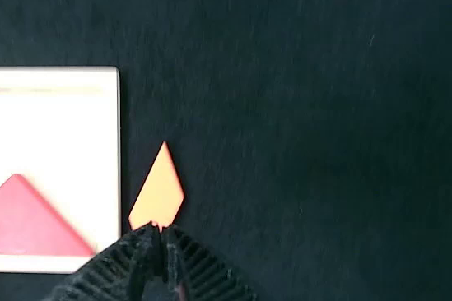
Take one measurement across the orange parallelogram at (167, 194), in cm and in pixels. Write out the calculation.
Physical size ≈ 2.5 cm
Opposite edges: (144, 183), (182, 201)
Size in the image = √((182 − 144)² + (201 − 183)²) = 42 px
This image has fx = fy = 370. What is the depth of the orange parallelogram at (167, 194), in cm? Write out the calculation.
Depth = focal length × physical size ÷ size in the image = 370 × 2.5 ÷ 42 = 22.0 cm
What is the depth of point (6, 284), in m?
0.232
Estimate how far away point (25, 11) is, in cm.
22.7
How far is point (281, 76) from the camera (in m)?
0.227
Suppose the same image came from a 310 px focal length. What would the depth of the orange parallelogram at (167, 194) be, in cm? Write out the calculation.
Depth = focal length × physical size ÷ size in the image = 310 × 2.5 ÷ 42 = 18.5 cm
